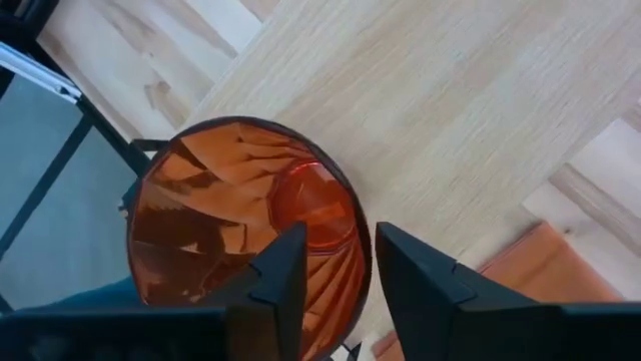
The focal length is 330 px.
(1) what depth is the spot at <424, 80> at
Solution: Around 18.6 centimeters.
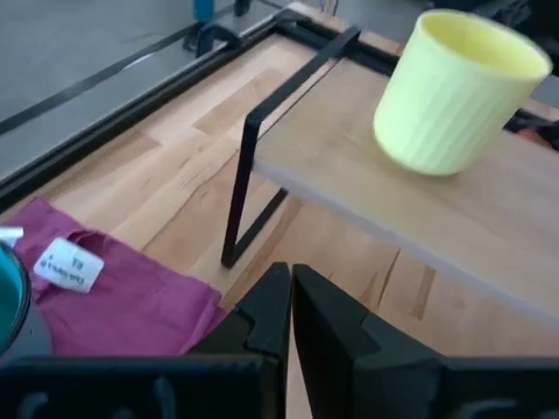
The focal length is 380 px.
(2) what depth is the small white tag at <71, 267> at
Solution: Around 33.5 centimeters.
